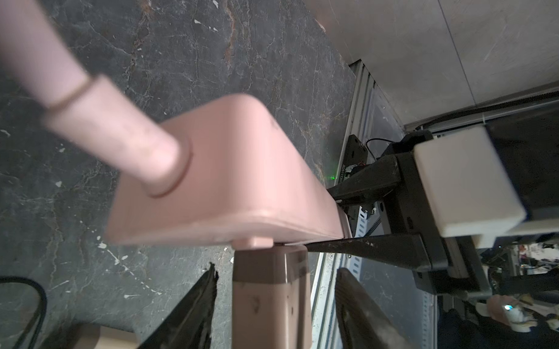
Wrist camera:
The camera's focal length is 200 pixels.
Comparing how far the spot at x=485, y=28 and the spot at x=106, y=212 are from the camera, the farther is the spot at x=485, y=28.
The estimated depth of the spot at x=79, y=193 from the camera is 17.0 cm.
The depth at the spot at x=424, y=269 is 12.0 cm.
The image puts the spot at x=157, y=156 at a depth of 4.0 cm.
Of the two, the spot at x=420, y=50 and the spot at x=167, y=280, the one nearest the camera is the spot at x=167, y=280.
